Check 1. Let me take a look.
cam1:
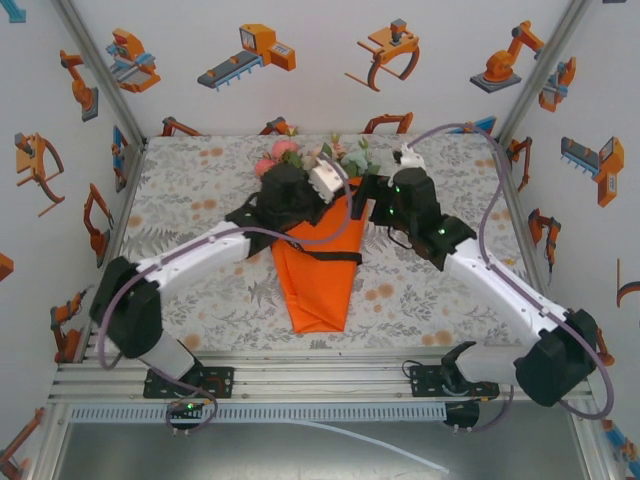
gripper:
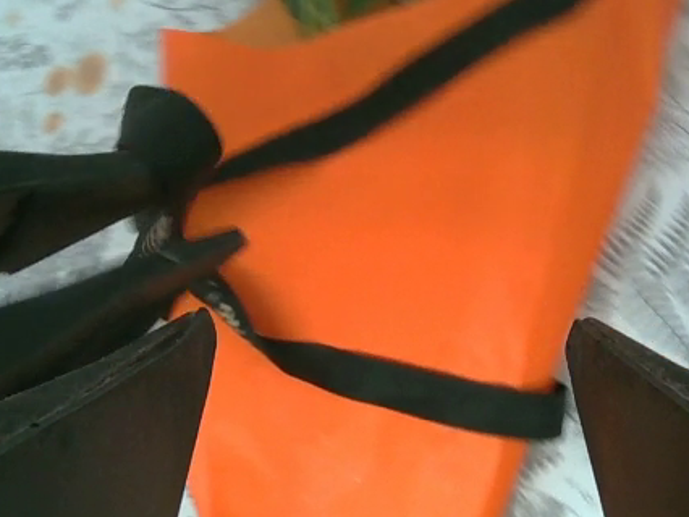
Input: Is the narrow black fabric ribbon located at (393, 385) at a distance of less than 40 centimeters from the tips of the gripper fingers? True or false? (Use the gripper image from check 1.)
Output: True.
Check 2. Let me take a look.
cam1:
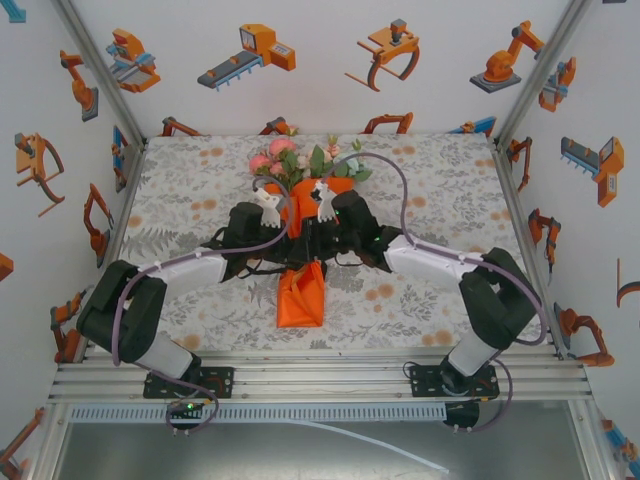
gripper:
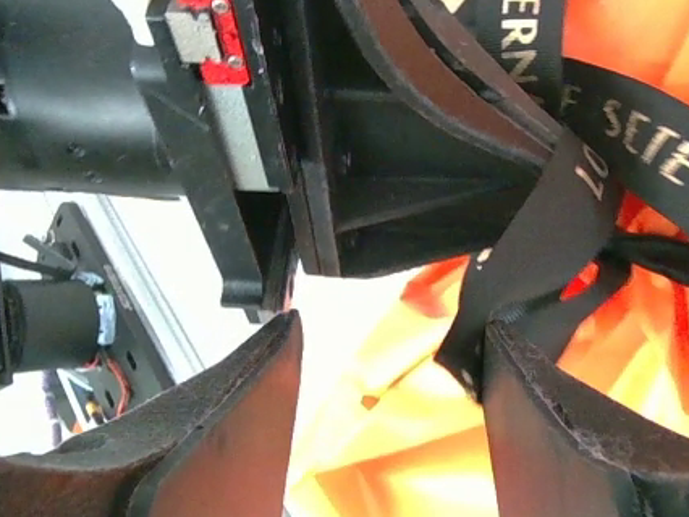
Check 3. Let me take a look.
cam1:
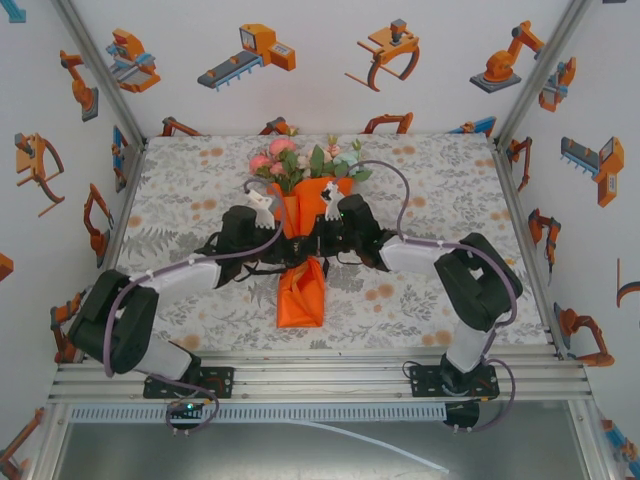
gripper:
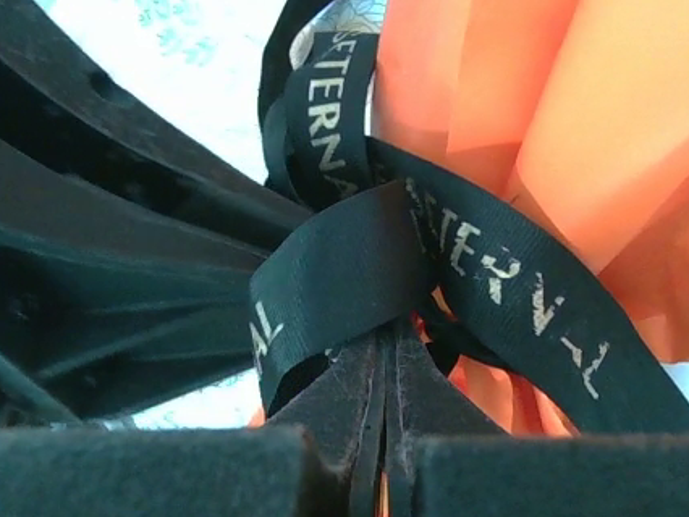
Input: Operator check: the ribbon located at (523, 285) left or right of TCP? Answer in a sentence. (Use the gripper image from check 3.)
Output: Horizontally, the ribbon located at (523, 285) is offset from the gripper to the right.
